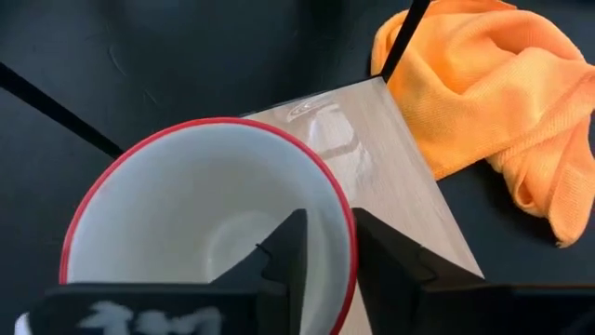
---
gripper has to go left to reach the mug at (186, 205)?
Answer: Yes.
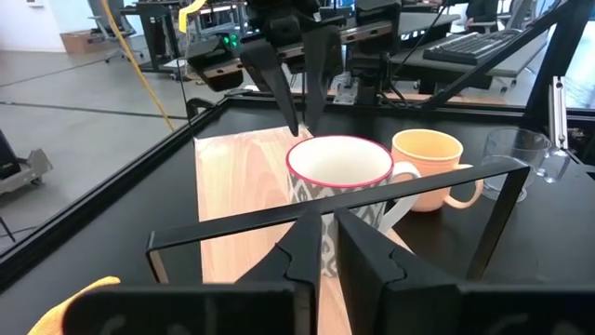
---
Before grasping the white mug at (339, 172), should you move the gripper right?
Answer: Yes.
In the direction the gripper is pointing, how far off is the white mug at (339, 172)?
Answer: 126 millimetres.
